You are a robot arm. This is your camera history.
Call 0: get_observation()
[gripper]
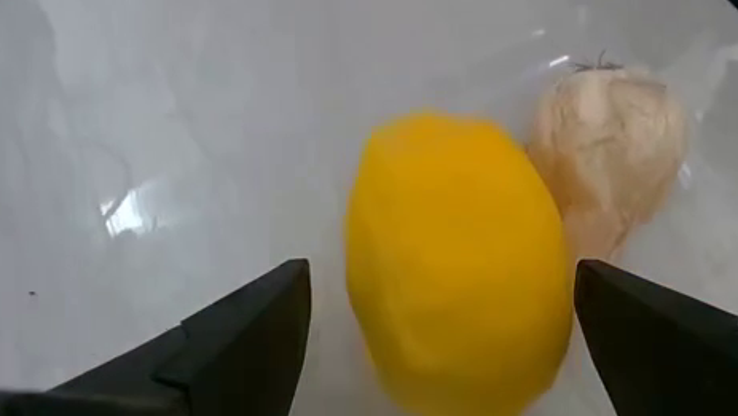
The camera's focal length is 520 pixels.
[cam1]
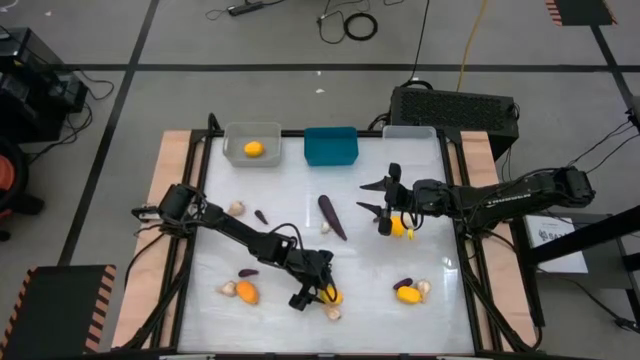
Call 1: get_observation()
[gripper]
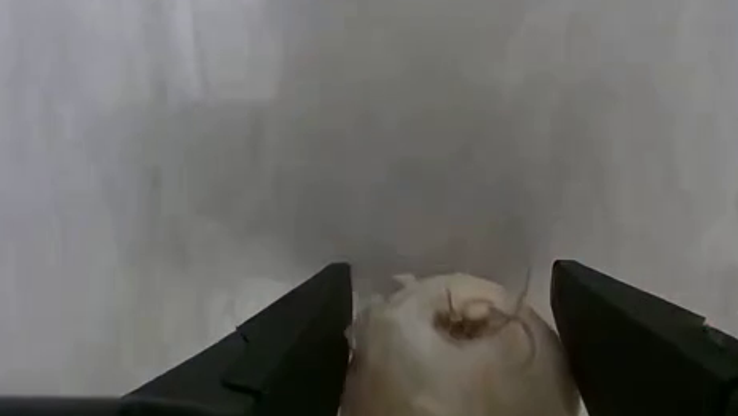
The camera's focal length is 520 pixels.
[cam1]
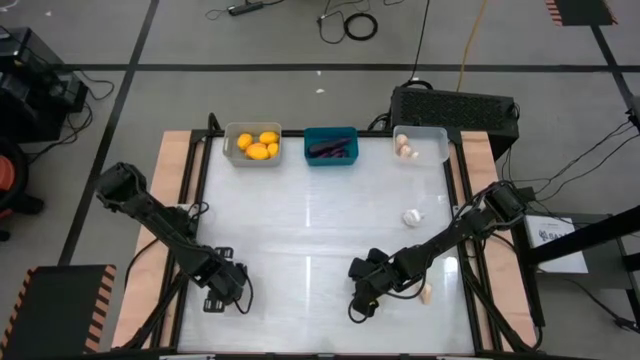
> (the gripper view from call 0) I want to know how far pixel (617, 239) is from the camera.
0.113 m.
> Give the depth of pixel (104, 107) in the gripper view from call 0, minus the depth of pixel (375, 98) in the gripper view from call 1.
0.046 m.
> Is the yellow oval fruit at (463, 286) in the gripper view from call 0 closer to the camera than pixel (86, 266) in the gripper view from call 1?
Yes.
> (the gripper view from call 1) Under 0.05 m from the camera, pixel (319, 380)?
No.
